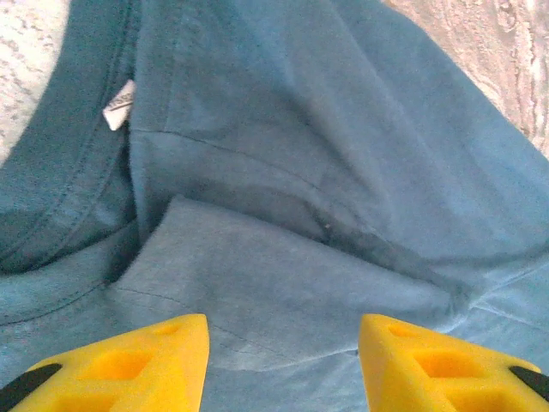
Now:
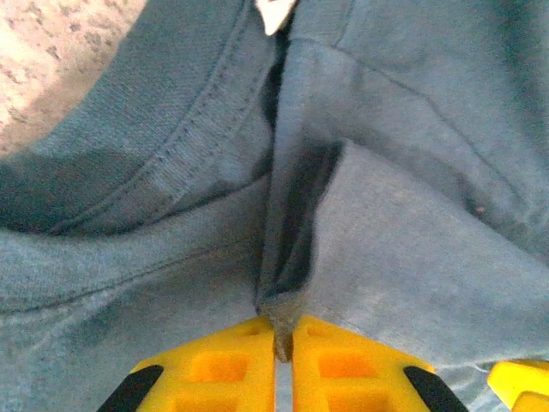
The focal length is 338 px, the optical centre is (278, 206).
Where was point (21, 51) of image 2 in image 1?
out of view
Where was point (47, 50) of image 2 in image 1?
out of view
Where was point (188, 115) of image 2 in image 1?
[64, 185]
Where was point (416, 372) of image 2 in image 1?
on the gripper
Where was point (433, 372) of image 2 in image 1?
on the gripper
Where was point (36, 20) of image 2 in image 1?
out of view
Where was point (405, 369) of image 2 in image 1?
on the gripper
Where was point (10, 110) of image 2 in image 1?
out of view
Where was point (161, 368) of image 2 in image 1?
on the gripper
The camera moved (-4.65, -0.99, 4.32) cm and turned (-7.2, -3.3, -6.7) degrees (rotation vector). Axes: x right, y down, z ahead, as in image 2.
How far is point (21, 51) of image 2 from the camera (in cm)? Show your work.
In image 1: out of view, so can't triangulate
Depth by eye ≈ 6.3 cm
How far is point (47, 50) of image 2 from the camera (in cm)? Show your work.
In image 1: out of view, so can't triangulate
Depth by eye ≈ 6.5 cm
